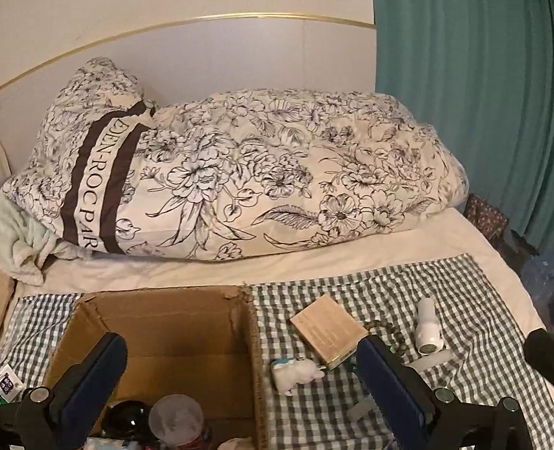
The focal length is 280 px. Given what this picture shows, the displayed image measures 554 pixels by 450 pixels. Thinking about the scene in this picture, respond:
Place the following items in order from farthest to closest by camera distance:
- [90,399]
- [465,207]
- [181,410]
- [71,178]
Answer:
[465,207] > [71,178] > [181,410] > [90,399]

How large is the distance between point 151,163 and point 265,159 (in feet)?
0.75

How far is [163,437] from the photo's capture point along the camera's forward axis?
0.20 m

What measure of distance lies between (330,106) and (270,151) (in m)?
0.31

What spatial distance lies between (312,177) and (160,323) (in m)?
0.42

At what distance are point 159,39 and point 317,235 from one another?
1.03 meters

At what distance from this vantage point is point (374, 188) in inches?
23.83

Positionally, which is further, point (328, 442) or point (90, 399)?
point (328, 442)

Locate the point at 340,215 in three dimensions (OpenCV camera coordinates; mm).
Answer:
(133, -22, 574)

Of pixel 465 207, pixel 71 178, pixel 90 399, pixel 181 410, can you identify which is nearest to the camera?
pixel 90 399

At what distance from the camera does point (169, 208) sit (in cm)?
48.5

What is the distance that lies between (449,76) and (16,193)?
184.4cm

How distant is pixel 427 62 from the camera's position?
109.8 centimetres

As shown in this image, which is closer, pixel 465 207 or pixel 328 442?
pixel 328 442

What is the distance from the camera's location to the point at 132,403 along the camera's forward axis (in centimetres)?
25.3

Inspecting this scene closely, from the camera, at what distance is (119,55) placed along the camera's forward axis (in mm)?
903

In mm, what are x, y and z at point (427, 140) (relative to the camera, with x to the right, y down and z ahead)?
(451, -258, 722)

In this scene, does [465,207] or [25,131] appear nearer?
[25,131]

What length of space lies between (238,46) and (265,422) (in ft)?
3.97

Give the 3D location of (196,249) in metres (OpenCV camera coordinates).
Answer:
(-0.153, 0.045, 0.516)

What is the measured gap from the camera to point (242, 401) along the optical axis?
0.32m

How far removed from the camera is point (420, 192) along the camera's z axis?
2.126 feet

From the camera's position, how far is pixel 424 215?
64.6cm
